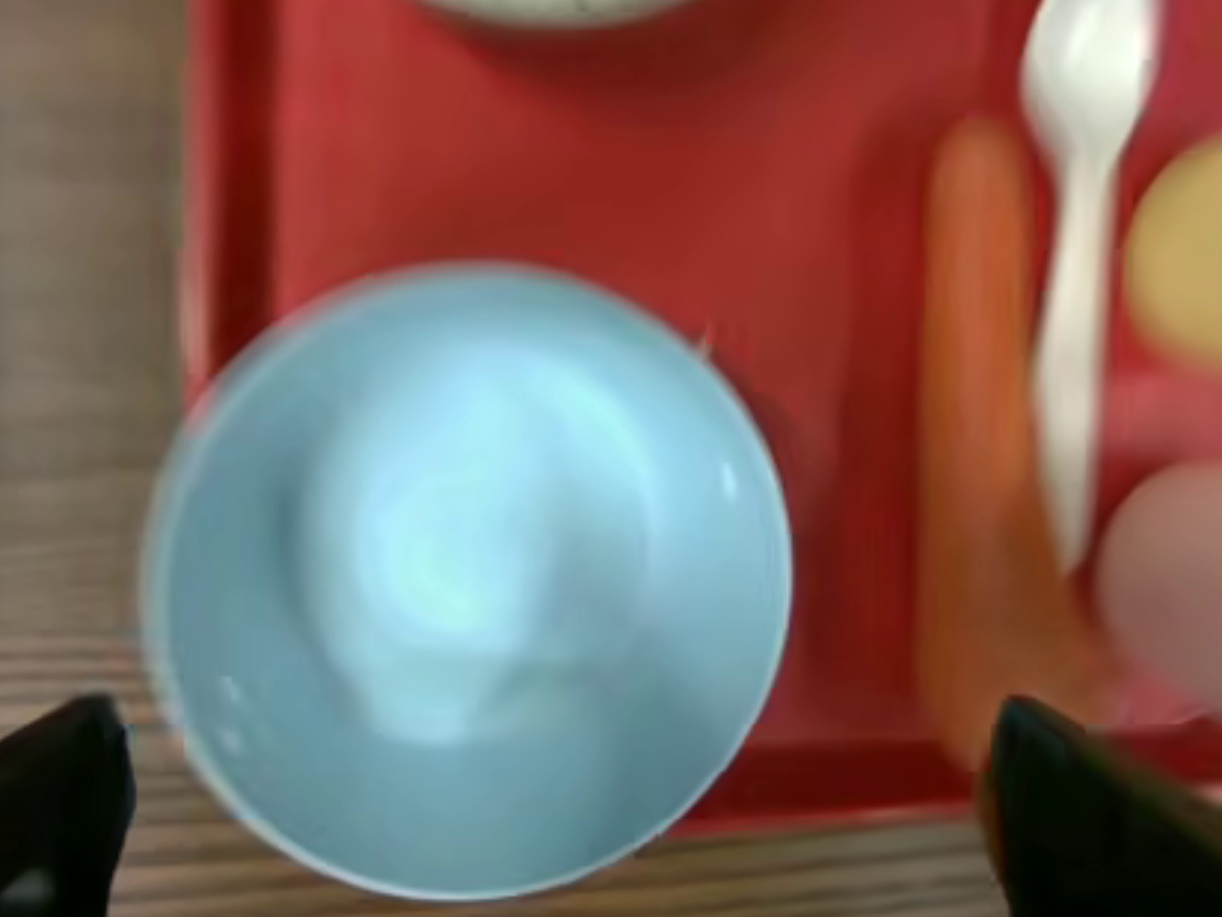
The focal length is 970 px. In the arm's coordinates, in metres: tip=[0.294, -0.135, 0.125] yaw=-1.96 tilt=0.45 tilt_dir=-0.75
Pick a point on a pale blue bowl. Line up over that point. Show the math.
Pale blue bowl: pixel (467, 583)
Spot straight below the gripper: (466, 530)
Gap right in the picture ≈ 0.000 m
Gap up in the picture ≈ -0.013 m
Picture right, in the arm's axes = (cos(yaw), sin(yaw)) = (cos(-1.96), sin(-1.96)) = (-0.379, -0.925)
Picture up, in the arm's axes = (-sin(yaw), cos(yaw)) = (0.925, -0.379)
Move = gap right × picture right + gap up × picture up = 0.000 × (-0.379, -0.925) + (-0.013) × (0.925, -0.379) = (-0.012, 0.005) m
Goal = tip + move = (0.294, -0.135) + (-0.012, 0.005) = (0.282, -0.130) m
Distance to move = √((-0.012)² + 0.005²) = 0.013 m
Lined up before moving (within 0.02 m)? 0.013 < 0.02, so yes
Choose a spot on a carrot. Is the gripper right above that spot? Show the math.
Carrot: pixel (1009, 639)
Spot straight below the gripper: (466, 530)
Gap right in the picture ≈ 0.118 m
Gap up in the picture ≈ -0.022 m
Picture right, in the arm's axes = (cos(yaw), sin(yaw)) = (cos(-1.96), sin(-1.96)) = (-0.379, -0.925)
Picture up, in the arm's axes = (-sin(yaw), cos(yaw)) = (0.925, -0.379)
Move = gap right × picture right + gap up × picture up = 0.118 × (-0.379, -0.925) + (-0.022) × (0.925, -0.379) = (-0.065, -0.101) m
Goal = tip + move = (0.294, -0.135) + (-0.065, -0.101) = (0.229, -0.236) m
Distance to move = √((-0.065)² + (-0.101)²) = 0.120 m
Lined up (within 0.02 m)? 0.120 ≥ 0.02, so no
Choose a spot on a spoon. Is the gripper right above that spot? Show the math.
Spoon: pixel (1101, 13)
Spot straight below the gripper: (466, 530)
Gap right in the picture ≈ 0.151 m
Gap up in the picture ≈ 0.125 m
Picture right, in the arm's axes = (cos(yaw), sin(yaw)) = (cos(-1.96), sin(-1.96)) = (-0.379, -0.925)
Picture up, in the arm's axes = (-sin(yaw), cos(yaw)) = (0.925, -0.379)
Move = gap right × picture right + gap up × picture up = 0.151 × (-0.379, -0.925) + 0.125 × (0.925, -0.379) = (0.058, -0.187) m
Goal = tip + move = (0.294, -0.135) + (0.058, -0.187) = (0.352, -0.322) m
Distance to move = √(0.058² + (-0.187)²) = 0.196 m
Lined up (within 0.02 m)? 0.196 ≥ 0.02, so no
